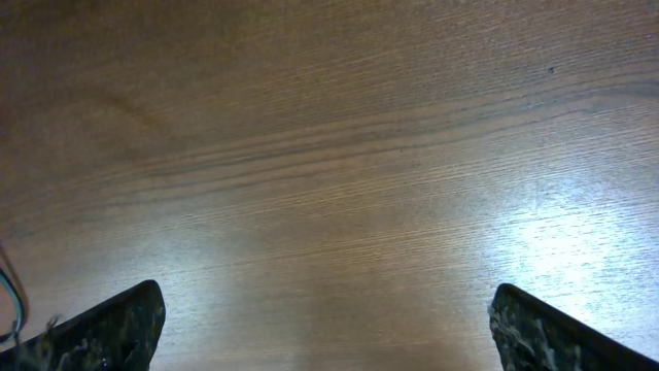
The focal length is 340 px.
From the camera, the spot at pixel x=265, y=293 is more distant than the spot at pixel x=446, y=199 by 5 cm.
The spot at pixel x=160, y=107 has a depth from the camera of 26 cm.
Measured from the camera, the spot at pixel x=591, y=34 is 21 cm away.
